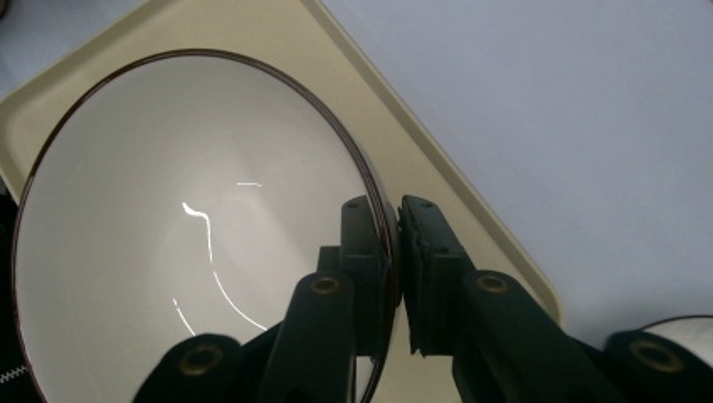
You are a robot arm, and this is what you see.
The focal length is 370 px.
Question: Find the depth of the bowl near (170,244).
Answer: 0.158 m

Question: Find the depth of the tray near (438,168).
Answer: 0.255 m

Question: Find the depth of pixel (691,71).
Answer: 0.260 m

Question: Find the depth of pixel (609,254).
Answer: 0.244 m

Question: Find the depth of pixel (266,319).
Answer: 0.162 m

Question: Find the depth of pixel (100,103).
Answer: 0.118 m

